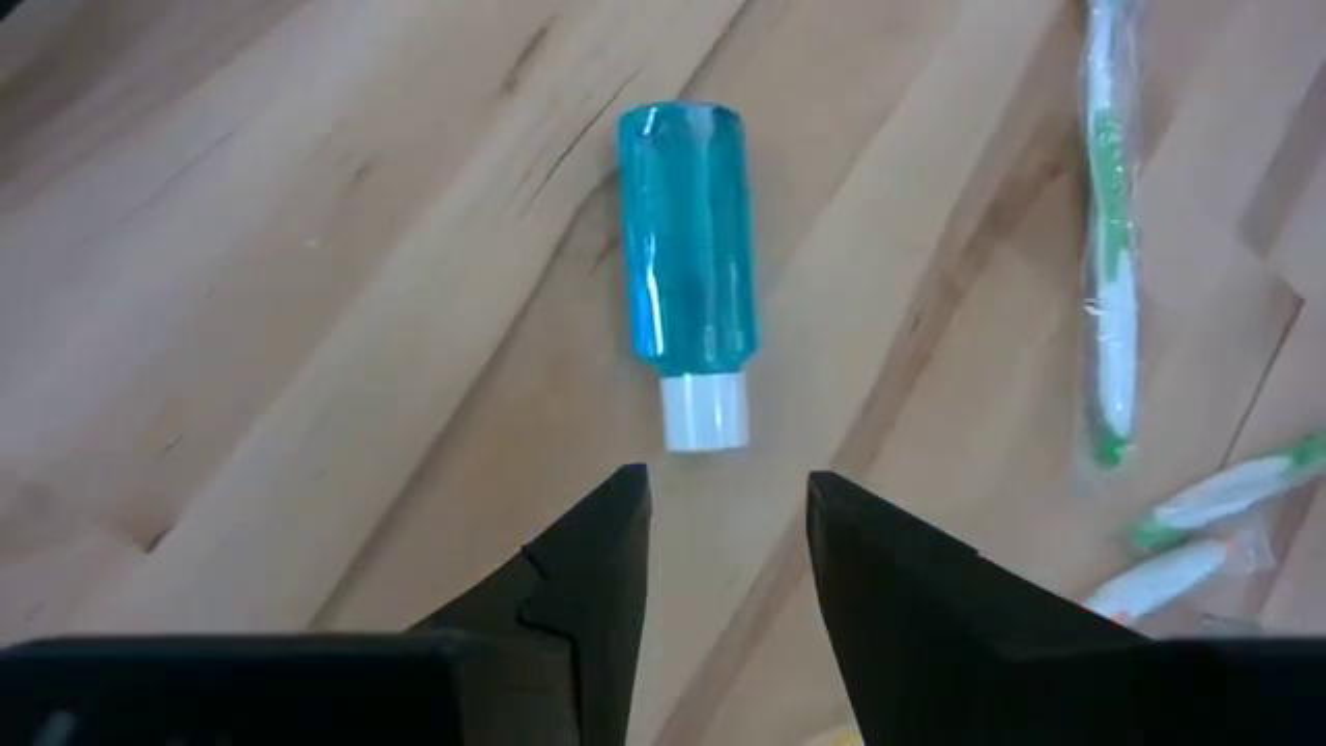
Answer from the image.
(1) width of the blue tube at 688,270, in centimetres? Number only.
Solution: 3.5
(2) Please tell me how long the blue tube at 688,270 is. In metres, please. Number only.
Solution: 0.089
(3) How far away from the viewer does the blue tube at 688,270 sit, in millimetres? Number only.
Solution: 172
